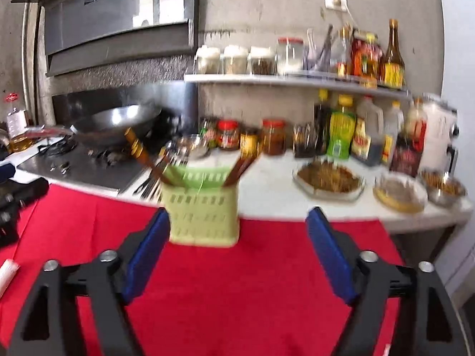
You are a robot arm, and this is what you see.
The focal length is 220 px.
The basket near (203,212) and the wok near (110,121): distance in meters? Reply in plain English.
Measured in 3D, the distance from the basket near (203,212) to the wok near (110,121) is 0.684 m.
What does the basket measure across in meters? Reply in plain English.
The true width of the basket is 0.131 m.
Could you check which is nearer to the camera, the basket or the wok? Reply in plain English.
Comparing how far the basket and the wok are from the camera, the nearer is the basket.
